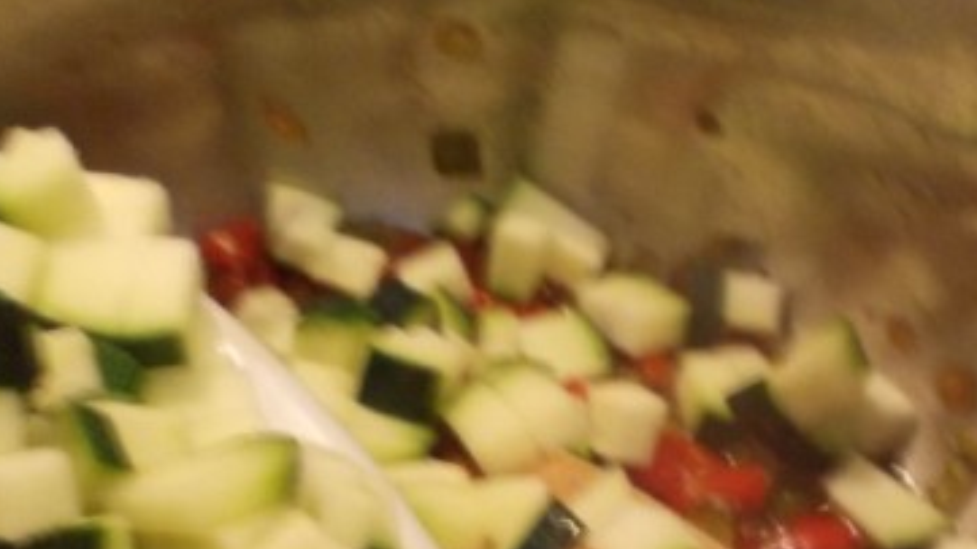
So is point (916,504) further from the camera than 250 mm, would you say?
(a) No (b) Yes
b
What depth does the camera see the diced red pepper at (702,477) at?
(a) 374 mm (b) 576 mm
a
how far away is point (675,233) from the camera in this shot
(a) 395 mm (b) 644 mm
a
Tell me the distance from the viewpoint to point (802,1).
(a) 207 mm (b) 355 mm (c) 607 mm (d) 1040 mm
b
